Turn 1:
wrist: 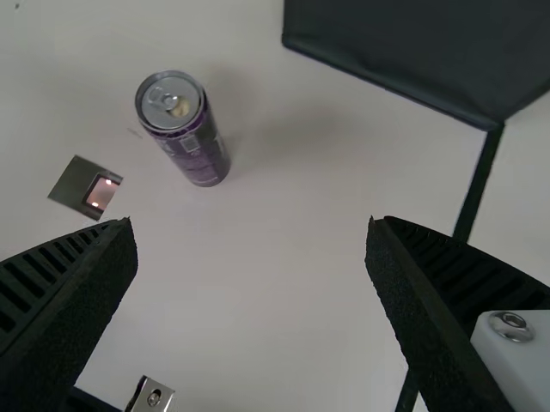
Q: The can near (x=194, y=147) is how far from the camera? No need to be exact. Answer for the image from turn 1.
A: Relative to the camera, the can near (x=194, y=147) sits at a depth of 29 cm.
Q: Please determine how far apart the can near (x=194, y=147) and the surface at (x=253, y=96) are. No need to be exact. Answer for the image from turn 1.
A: Measured point to point, the can near (x=194, y=147) and the surface at (x=253, y=96) are 17 cm apart.
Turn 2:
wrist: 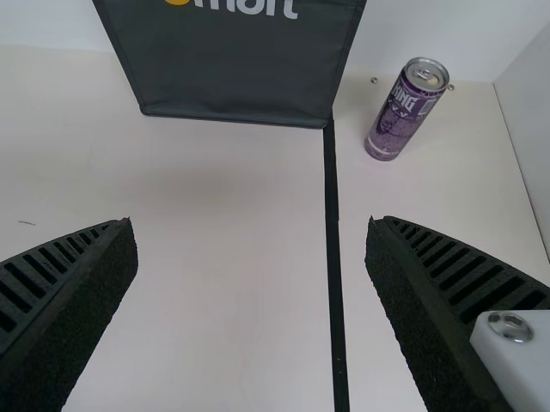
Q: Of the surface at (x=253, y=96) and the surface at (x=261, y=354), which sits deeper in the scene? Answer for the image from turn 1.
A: Measured from the camera, the farther of the surface at (x=253, y=96) and the surface at (x=261, y=354) is the surface at (x=253, y=96).
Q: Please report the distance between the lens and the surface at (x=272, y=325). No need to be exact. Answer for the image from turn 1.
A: The distance between the lens and the surface at (x=272, y=325) is 37 cm.
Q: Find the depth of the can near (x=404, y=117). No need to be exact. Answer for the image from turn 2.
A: The z-distance from the camera to the can near (x=404, y=117) is 43 cm.
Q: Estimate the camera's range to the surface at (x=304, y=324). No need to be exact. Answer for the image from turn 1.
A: The depth of the surface at (x=304, y=324) is 37 cm.
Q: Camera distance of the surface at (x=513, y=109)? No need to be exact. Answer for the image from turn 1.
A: The camera sees the surface at (x=513, y=109) at a depth of 38 cm.
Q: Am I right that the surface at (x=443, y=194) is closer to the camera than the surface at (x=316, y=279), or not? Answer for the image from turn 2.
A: Nope
